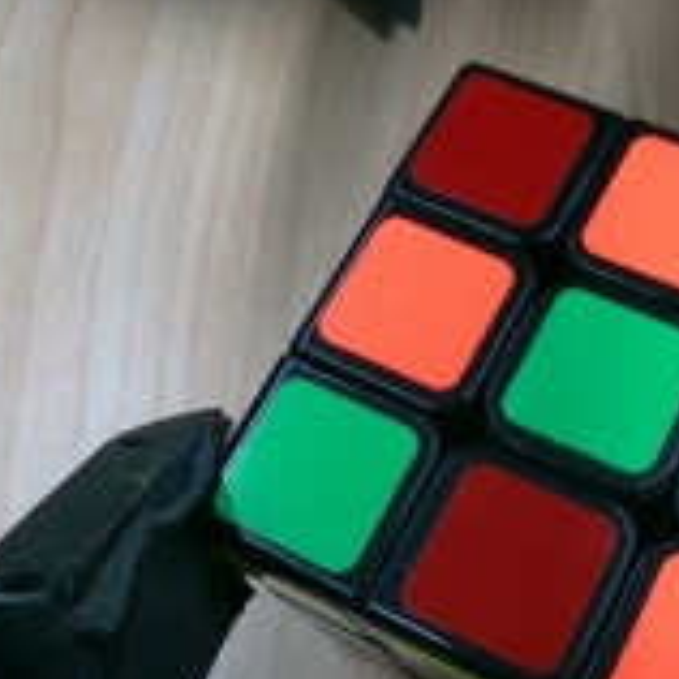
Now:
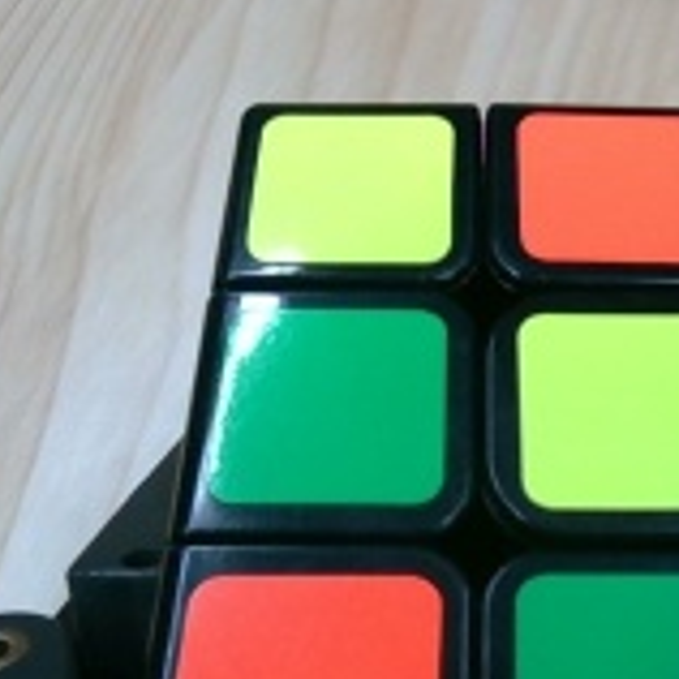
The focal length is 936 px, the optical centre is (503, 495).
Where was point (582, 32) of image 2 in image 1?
[233, 124]
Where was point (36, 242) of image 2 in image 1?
out of view
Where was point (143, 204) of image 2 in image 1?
out of view
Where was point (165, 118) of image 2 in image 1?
out of view
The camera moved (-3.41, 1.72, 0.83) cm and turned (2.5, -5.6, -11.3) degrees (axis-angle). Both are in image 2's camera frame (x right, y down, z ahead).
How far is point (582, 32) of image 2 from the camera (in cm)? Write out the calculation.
In image 1: (233, 124)
Lens distortion: small
Corrected for the turn = (233, 124) rotated by (-2.5, 5.6, 11.3) degrees = (403, 142)
Shift in x = 403 - 582 = -179 px
Pixels from centre = 403 - 503 = -100 px
Depth = (focal length * move right - pixels from centre * move ahead) / shift = (936 * (-3.41) - (-100) * 0.83) / (-179) = (-3191.76 - (-83)) / (-179) = -3108.76 / (-179) = 17.4 cm
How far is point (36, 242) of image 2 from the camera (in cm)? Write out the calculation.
In image 1: out of view, so can't triangulate
Estimated depth: about 15.0 cm
